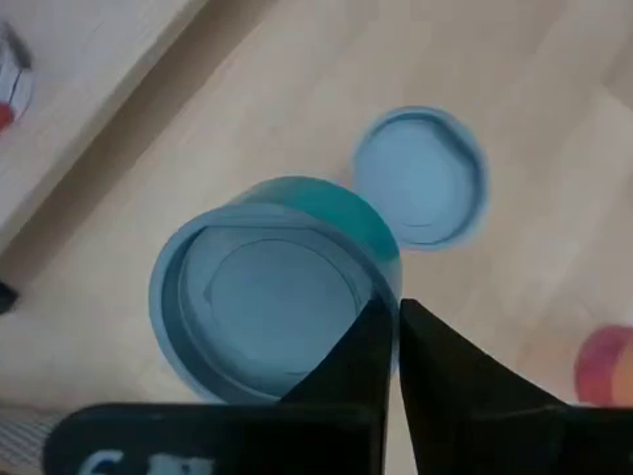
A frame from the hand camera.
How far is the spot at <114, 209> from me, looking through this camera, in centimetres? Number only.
22.3

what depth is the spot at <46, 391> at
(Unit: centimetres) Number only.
21.1

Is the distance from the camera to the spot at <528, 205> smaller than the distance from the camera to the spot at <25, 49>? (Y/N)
N

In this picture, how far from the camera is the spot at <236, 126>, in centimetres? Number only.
23.6

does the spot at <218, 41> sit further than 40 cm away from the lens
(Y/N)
N

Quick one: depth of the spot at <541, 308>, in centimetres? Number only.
24.7

